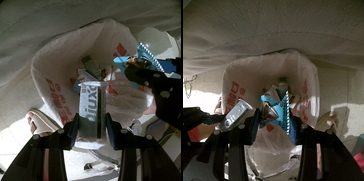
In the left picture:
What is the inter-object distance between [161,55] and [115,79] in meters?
0.476

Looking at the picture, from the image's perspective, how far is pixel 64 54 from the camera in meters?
0.176

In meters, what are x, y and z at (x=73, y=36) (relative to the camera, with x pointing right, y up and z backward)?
(-0.033, 0.101, -0.133)

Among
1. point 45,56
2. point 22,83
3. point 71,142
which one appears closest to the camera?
point 71,142

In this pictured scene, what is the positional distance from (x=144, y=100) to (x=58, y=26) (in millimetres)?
224

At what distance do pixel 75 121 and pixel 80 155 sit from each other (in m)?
0.478

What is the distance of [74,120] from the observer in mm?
95

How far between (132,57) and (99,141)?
113mm

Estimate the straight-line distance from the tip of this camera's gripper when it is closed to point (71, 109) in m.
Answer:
0.105

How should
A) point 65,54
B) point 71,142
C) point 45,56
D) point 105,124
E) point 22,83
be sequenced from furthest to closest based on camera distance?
point 22,83 > point 65,54 > point 45,56 > point 105,124 > point 71,142

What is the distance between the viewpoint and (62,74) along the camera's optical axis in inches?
9.25

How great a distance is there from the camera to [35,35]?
74 millimetres

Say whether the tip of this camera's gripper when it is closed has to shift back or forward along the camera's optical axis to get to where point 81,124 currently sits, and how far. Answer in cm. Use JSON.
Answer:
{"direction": "back", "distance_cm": 2.7}

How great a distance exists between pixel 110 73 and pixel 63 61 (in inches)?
7.16

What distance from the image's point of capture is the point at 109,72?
31.2 cm

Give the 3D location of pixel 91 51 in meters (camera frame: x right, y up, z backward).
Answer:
(0.001, 0.121, -0.244)

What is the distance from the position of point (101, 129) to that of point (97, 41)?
0.201m

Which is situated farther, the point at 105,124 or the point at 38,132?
the point at 38,132

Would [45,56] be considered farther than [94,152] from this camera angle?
No

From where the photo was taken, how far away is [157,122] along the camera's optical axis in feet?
1.432

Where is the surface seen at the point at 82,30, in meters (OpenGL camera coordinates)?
(-0.016, 0.111, -0.129)

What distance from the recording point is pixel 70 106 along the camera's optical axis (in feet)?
0.730

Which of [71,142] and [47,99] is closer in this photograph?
[71,142]

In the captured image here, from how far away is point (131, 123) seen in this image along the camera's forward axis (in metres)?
0.158

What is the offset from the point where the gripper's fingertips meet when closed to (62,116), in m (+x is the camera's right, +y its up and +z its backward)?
(-0.057, -0.010, -0.028)

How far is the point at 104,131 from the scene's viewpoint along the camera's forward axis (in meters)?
0.099

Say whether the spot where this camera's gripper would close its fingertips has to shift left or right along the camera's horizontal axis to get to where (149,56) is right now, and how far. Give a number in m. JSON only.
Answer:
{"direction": "right", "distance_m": 0.070}
